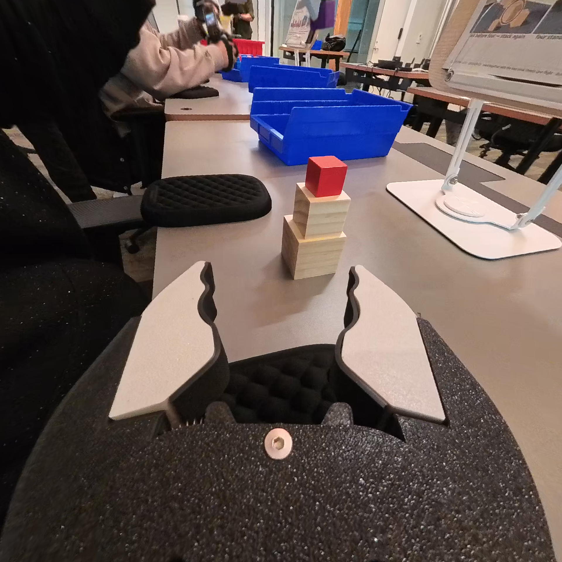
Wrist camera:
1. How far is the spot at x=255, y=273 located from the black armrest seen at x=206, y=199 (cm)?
15.2 cm
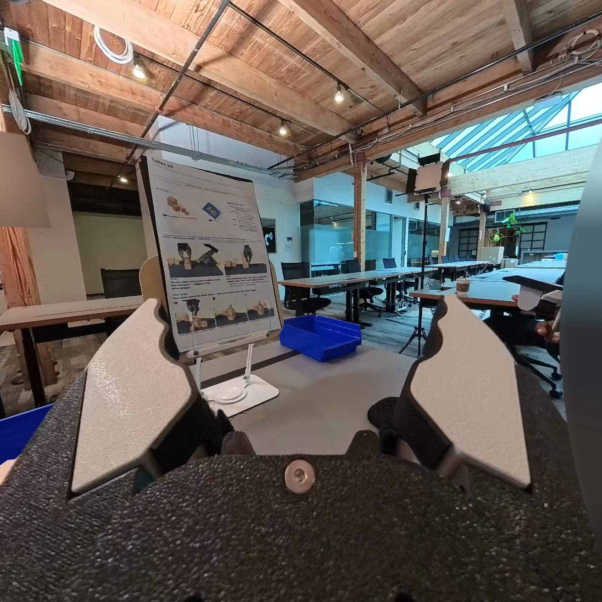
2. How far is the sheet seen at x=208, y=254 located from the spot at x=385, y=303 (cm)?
452.6 cm
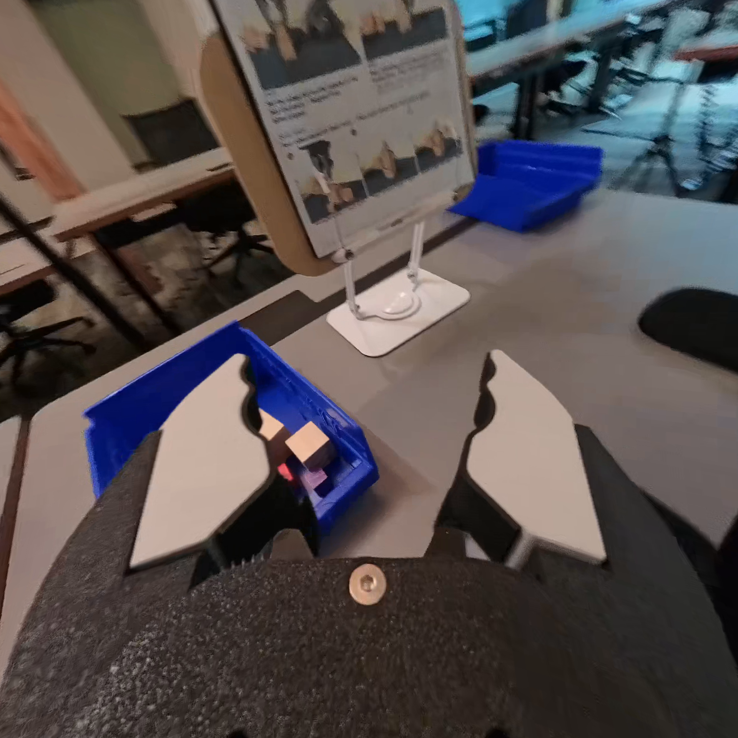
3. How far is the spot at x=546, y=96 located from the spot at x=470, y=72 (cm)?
191.3 cm
